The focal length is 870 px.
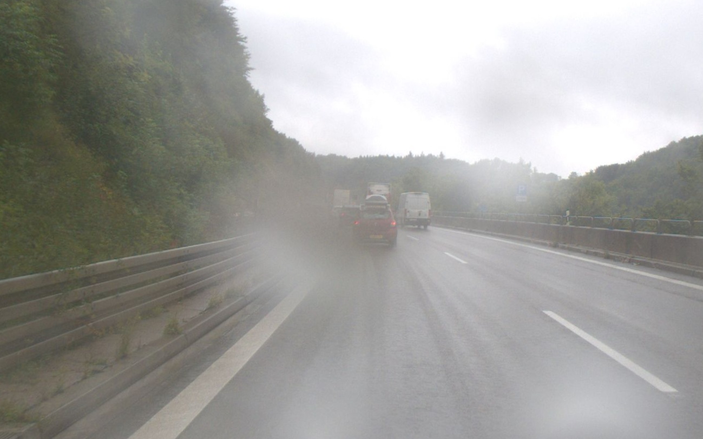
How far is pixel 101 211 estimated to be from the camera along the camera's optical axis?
1401cm

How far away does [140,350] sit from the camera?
882 centimetres

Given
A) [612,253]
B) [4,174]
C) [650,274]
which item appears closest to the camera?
[4,174]

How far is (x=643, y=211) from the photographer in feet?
137

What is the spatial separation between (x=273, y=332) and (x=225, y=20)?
6405 centimetres

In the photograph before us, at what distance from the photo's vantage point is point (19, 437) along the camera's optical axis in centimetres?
561

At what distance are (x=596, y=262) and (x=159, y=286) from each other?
17.4 m

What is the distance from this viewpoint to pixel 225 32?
2816 inches

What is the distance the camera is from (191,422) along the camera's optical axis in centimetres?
633

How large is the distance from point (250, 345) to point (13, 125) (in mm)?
6778

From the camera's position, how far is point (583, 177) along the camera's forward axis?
216 feet

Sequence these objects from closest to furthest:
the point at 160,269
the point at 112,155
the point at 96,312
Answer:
the point at 96,312, the point at 160,269, the point at 112,155

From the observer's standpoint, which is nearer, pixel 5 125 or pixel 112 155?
pixel 5 125

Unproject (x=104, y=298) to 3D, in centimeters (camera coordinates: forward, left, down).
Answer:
(996, 273, 83)

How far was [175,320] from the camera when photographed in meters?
9.88

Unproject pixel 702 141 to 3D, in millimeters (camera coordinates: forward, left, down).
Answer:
(41159, -17004, -3596)

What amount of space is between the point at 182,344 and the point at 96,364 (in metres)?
1.92

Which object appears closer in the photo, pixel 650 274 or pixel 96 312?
pixel 96 312

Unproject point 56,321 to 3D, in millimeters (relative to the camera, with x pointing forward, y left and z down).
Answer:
(7772, 2532, 841)

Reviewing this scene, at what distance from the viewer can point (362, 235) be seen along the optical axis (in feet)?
107

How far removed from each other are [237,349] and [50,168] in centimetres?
717

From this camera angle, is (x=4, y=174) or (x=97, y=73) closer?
(x=4, y=174)

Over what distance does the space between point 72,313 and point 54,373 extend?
0.72 m
